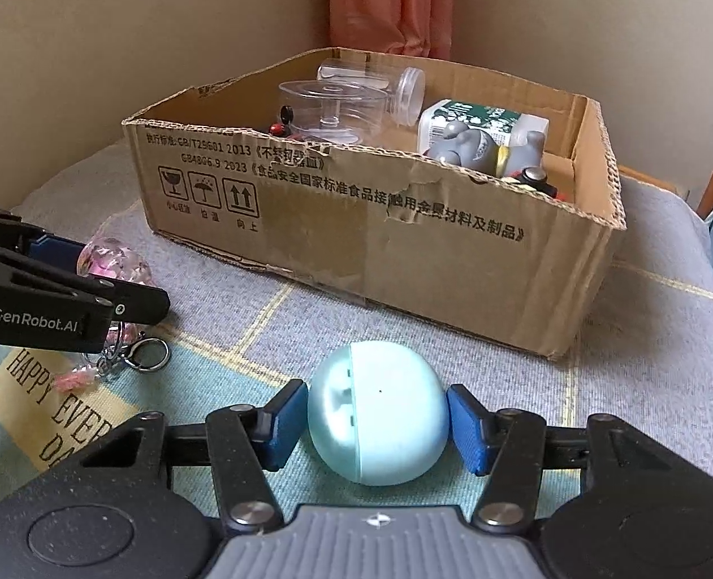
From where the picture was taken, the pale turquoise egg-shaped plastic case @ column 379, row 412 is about 12.3cm away.
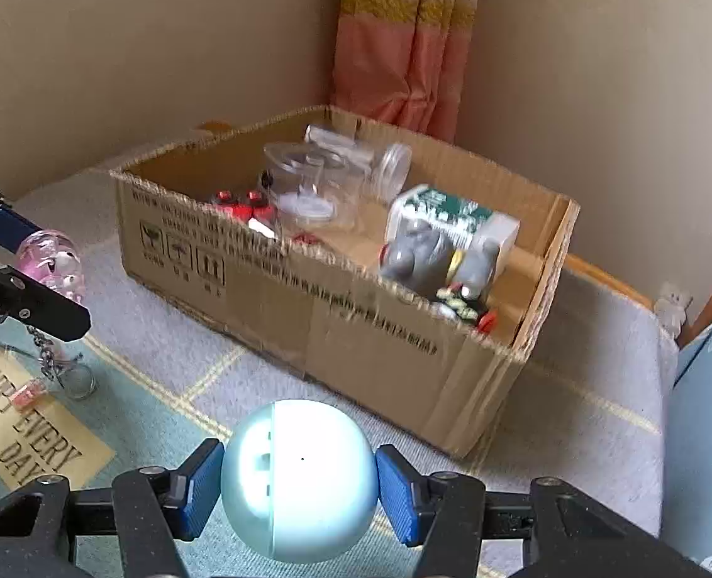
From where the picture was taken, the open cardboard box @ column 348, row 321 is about 21.6cm away.
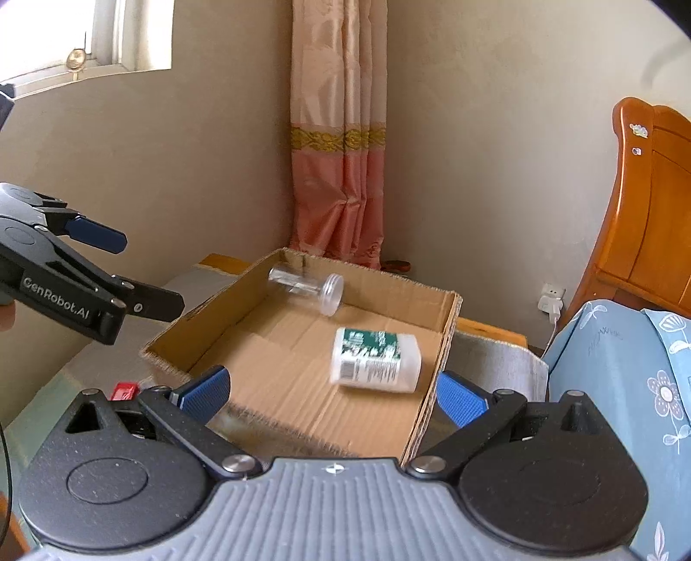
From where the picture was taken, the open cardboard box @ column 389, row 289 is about 40.6cm away.
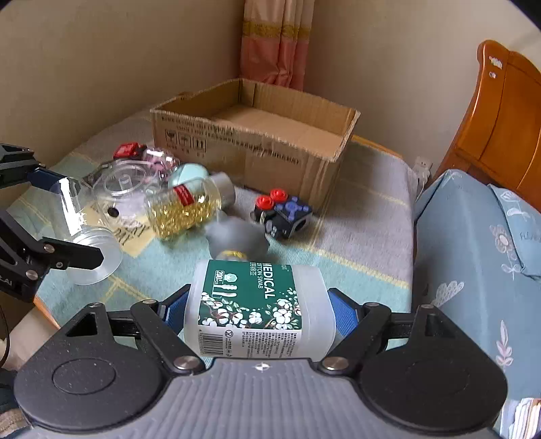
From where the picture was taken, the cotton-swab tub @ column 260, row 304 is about 12.0cm away.
